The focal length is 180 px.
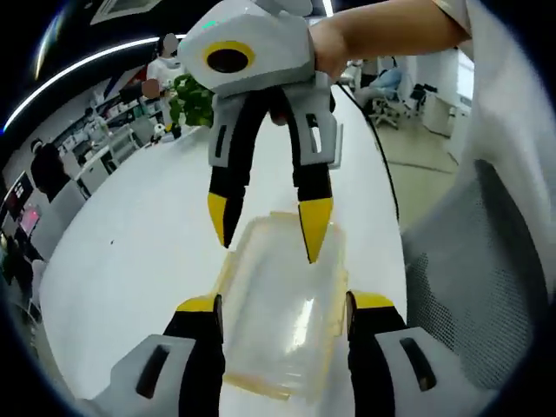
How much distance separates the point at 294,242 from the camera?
0.878 feet

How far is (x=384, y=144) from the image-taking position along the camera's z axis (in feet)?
6.538

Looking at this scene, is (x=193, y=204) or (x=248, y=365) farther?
(x=193, y=204)

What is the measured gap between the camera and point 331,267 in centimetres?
23.2

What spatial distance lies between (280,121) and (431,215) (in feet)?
0.783

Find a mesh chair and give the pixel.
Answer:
[486,287]

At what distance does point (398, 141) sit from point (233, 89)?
2679mm

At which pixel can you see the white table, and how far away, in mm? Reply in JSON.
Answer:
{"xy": [139, 261], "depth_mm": 265}

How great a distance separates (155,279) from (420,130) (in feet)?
12.006

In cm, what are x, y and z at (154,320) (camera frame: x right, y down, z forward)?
(-19.1, 16.5, 18.7)

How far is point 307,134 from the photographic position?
111mm

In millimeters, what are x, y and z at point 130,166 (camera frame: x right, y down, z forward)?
(-734, -207, 649)

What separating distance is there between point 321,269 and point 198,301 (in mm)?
177

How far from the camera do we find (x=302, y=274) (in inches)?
9.09

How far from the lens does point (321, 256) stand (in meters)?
0.246

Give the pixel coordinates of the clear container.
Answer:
[282, 304]

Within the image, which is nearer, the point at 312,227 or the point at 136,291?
the point at 312,227

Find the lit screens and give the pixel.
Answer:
(26, 217)

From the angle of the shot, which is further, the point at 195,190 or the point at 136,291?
the point at 195,190

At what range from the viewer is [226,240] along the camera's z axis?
0.155 metres

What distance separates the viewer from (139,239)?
306 millimetres
